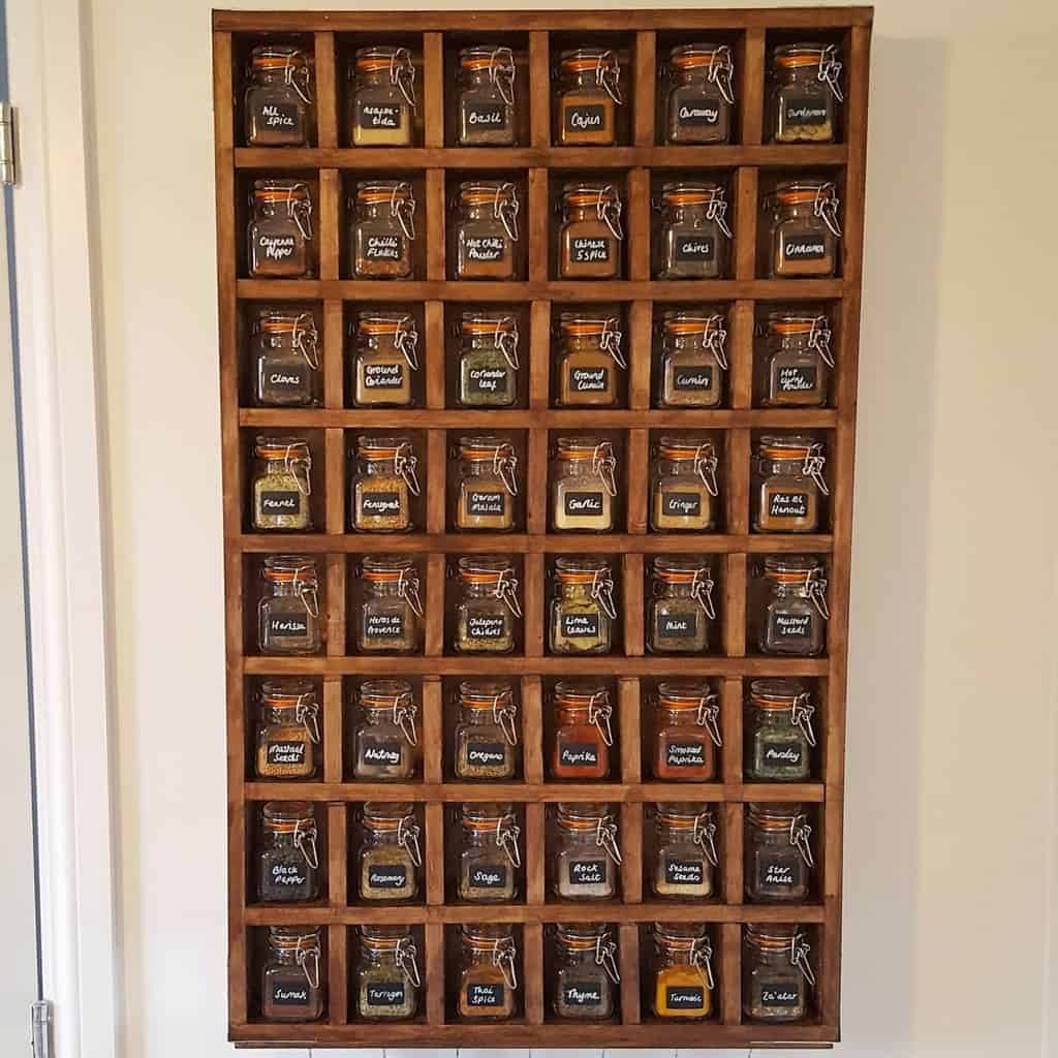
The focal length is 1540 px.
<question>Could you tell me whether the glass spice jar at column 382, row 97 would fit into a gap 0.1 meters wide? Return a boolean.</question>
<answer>true</answer>
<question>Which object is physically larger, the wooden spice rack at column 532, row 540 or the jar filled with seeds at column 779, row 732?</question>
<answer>Going with the wooden spice rack.</answer>
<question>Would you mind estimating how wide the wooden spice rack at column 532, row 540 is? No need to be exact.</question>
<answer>0.5 meters, roughly.</answer>
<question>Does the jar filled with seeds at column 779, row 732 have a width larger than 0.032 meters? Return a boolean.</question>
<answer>true</answer>
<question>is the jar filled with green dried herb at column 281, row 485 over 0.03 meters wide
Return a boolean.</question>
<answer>true</answer>
